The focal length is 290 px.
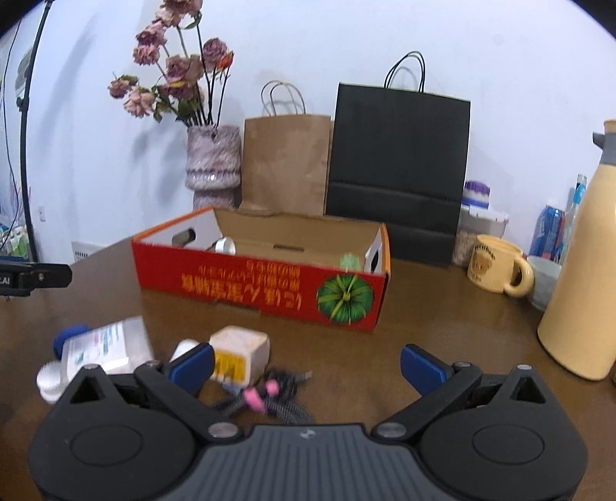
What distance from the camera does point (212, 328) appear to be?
29.2 cm

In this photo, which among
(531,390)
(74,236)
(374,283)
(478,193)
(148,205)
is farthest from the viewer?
(74,236)

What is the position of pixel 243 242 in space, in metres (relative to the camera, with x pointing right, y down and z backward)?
(-0.127, -0.069, -0.542)

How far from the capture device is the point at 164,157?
712 millimetres

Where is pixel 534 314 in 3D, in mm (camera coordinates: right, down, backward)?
(360, 58, -350)

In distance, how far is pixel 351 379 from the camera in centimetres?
23.9

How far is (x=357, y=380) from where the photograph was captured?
0.781 ft

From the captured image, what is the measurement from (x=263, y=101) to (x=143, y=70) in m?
0.48

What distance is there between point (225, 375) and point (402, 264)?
1.288ft

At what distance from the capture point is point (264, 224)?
521mm

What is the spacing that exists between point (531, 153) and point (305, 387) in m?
0.68

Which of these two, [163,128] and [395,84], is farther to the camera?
[163,128]

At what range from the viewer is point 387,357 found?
0.880ft

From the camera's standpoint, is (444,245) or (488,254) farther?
(444,245)

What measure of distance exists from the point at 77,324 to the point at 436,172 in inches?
23.61

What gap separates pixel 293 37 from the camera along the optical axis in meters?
0.50

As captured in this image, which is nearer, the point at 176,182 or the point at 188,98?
the point at 188,98

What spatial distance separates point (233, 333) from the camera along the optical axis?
23.3 centimetres

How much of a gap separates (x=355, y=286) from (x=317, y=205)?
13.33 inches

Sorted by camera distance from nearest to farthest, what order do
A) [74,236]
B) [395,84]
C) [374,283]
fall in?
[374,283], [395,84], [74,236]

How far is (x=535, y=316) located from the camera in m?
0.35

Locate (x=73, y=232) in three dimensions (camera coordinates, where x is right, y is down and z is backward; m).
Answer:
(-1.081, -0.209, -0.969)

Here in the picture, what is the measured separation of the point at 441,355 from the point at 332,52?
0.64m
